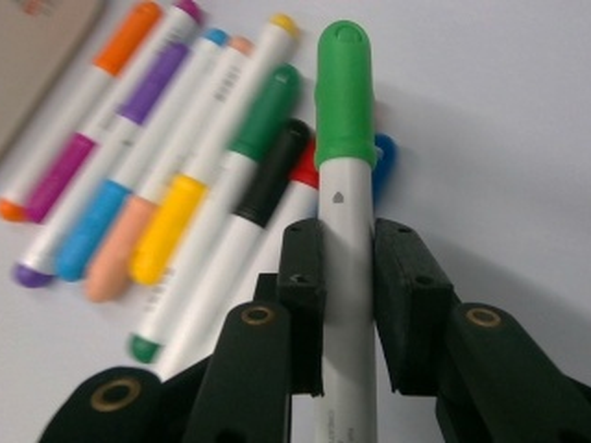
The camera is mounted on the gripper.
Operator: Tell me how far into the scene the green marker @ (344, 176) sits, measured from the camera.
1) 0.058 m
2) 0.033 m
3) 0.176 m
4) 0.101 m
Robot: 4
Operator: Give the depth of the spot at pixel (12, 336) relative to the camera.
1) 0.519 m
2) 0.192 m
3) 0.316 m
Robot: 2
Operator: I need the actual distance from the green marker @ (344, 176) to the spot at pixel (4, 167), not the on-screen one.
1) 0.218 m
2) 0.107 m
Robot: 1
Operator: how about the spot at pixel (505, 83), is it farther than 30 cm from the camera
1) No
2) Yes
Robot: 1
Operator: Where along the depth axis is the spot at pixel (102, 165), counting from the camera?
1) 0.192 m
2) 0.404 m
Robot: 1
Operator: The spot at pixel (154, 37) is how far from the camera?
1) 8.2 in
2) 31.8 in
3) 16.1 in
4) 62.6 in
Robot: 1
